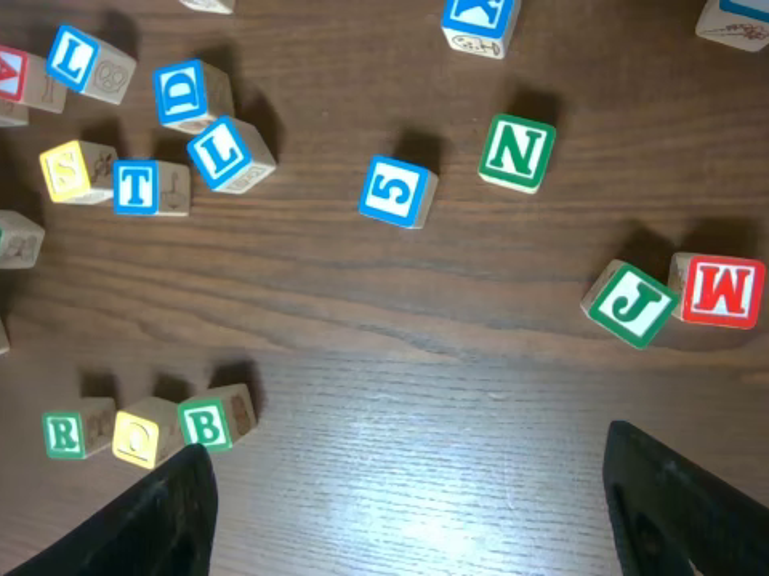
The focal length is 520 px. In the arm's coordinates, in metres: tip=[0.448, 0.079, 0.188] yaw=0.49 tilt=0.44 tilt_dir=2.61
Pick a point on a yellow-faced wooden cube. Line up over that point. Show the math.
Yellow-faced wooden cube: pixel (76, 165)
Where the gripper would land: (481, 331)
Offset right in the image ≈ -0.234 m
Offset up in the image ≈ 0.092 m
Image right, in the arm's axes = (cos(yaw), sin(yaw)) = (cos(0.49), sin(0.49)) = (0.882, 0.471)
Image up, in the arm's axes = (-sin(yaw), cos(yaw)) = (-0.471, 0.882)
Move = offset right × image right + offset up × image up = -0.234 × (0.882, 0.471) + 0.092 × (-0.471, 0.882) = (-0.250, -0.029) m
New position = tip + move = (0.448, 0.079) + (-0.250, -0.029) = (0.198, 0.050) m
Length of the move = √((-0.250)² + (-0.029)²) = 0.252 m
Lined up already (within 0.02 m)? 0.252 ≥ 0.02, so no
